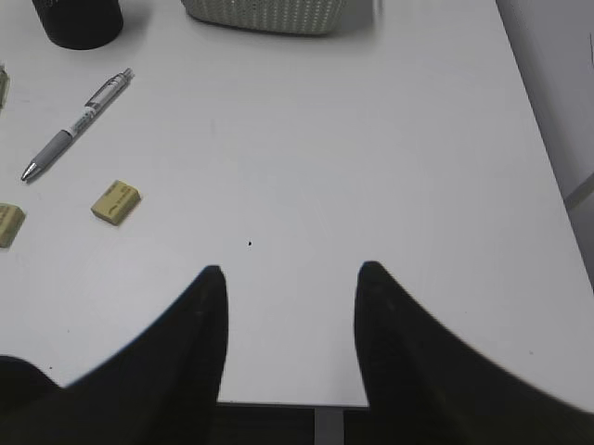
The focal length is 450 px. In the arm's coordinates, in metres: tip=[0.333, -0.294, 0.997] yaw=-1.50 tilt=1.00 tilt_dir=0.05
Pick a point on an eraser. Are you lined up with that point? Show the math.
Eraser: pixel (116, 203)
Where the gripper would land, going straight down: (279, 419)
Offset right in the picture ≈ -0.126 m
Offset up in the picture ≈ 0.150 m
Picture right, in the arm's axes = (cos(yaw), sin(yaw)) = (cos(-1.50), sin(-1.50)) = (0.071, -0.997)
Picture up, in the arm's axes = (-sin(yaw), cos(yaw)) = (0.997, 0.071)
Move = offset right * picture right + offset up * picture up = -0.126 * (0.071, -0.997) + 0.150 * (0.997, 0.071) = (0.141, 0.136) m
Goal = tip + move = (0.333, -0.294) + (0.141, 0.136) = (0.474, -0.158) m
Distance to move = sqrt(0.141^2 + 0.136^2) = 0.196 m
Lined up (within 0.02 m)? 0.196 >= 0.02, so no
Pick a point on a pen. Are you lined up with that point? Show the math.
Pen: pixel (79, 125)
Where the gripper would land, going straight down: (279, 419)
Offset right in the picture ≈ -0.171 m
Offset up in the picture ≈ 0.228 m
Picture right, in the arm's axes = (cos(yaw), sin(yaw)) = (cos(-1.50), sin(-1.50)) = (0.071, -0.997)
Picture up, in the arm's axes = (-sin(yaw), cos(yaw)) = (0.997, 0.071)
Move = offset right * picture right + offset up * picture up = -0.171 * (0.071, -0.997) + 0.228 * (0.997, 0.071) = (0.215, 0.187) m
Goal = tip + move = (0.333, -0.294) + (0.215, 0.187) = (0.548, -0.107) m
Distance to move = sqrt(0.215^2 + 0.187^2) = 0.285 m
Lined up (within 0.02 m)? 0.285 >= 0.02, so no
